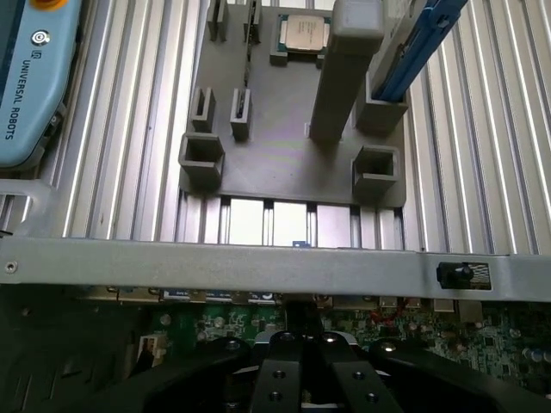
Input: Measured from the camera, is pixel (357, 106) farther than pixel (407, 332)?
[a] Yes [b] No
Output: a
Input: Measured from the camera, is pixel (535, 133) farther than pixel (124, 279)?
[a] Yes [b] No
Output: a
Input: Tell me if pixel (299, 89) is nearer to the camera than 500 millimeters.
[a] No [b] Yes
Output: b
